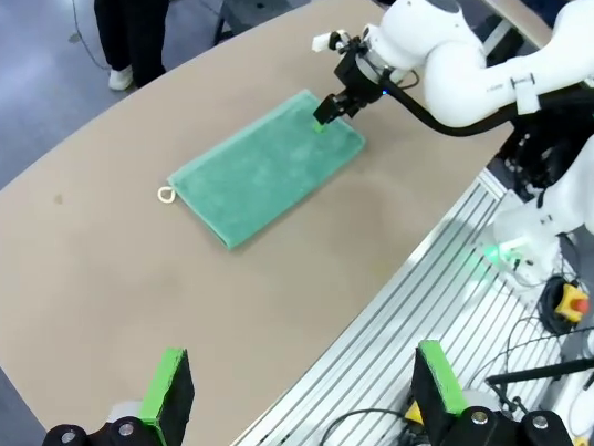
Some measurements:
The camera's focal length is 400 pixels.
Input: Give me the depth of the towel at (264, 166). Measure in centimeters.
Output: 72.5 cm
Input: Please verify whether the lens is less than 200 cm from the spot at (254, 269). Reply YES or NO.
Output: YES
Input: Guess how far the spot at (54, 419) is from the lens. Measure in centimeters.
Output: 48.6 cm
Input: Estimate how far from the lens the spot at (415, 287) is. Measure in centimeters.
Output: 85.3 cm
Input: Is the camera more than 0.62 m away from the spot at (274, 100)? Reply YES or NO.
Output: YES
